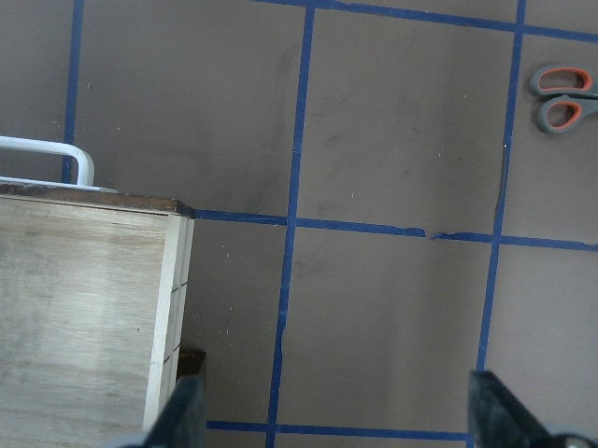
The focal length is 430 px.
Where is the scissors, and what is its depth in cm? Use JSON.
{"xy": [574, 102], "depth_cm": 48.3}
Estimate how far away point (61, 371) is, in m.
0.35
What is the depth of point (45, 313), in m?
0.35
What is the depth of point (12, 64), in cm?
44.8
